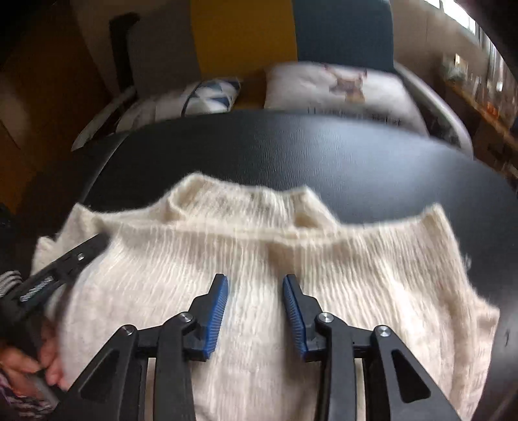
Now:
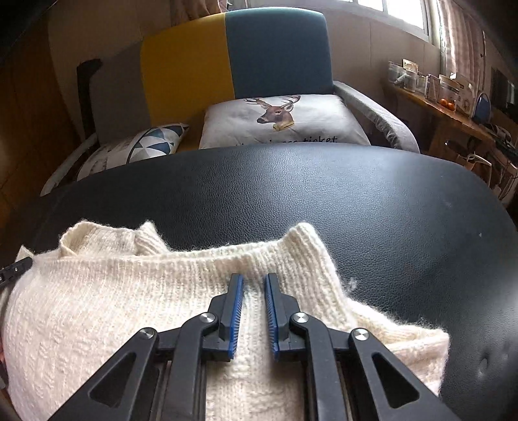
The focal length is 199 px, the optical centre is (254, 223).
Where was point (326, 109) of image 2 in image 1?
[392, 92]
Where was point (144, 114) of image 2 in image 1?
[193, 66]
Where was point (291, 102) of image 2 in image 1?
[360, 78]
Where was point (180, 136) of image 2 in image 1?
[237, 91]
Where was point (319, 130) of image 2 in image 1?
[386, 111]
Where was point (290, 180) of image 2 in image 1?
[413, 166]
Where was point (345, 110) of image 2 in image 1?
[408, 96]
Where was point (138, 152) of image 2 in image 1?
[194, 103]
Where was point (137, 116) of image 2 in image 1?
[184, 68]
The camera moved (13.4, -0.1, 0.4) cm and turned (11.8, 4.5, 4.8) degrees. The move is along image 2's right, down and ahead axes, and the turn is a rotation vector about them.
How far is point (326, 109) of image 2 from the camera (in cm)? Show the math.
Same point in image 1: (392, 92)
Lens distortion: too large to triangulate
Depth by eye ~ 48.4 cm
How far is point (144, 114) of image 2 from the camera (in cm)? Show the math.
Same point in image 1: (193, 66)
Lens distortion: too large to triangulate
Depth by eye ~ 65.6 cm
